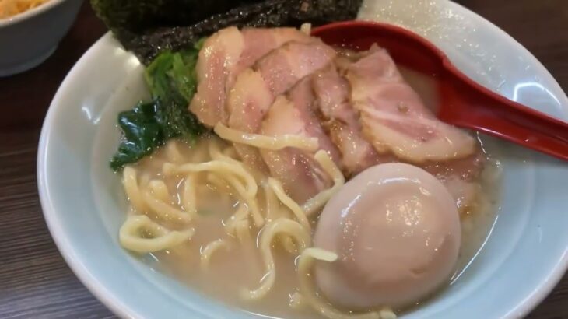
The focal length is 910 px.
Judging by eye, the sliced roast pork at (401,113) is 34.3 cm from the camera.
From the lens, pixel (411,99) is about 34.9 cm away.
Depth comparison of pixel (8,251) and the soft boiled egg: the farther is pixel (8,251).
Along the camera's viewing axis, pixel (373,80) is 35.1 cm out.
Seen from the camera, pixel (30,91) lies at a depth of 39.2 cm.
A straight line from the sliced roast pork at (401,113) to the soft boiled egg at (387,238) would be 6.9 cm long.
